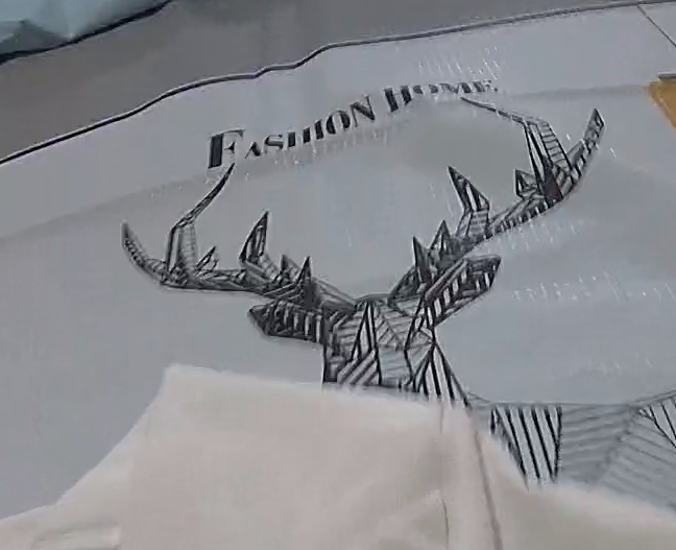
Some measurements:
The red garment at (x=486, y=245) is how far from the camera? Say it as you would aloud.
Red garment not found

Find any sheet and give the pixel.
(x=10, y=343)

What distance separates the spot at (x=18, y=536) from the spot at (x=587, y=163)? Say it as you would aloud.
Twenty-three centimetres

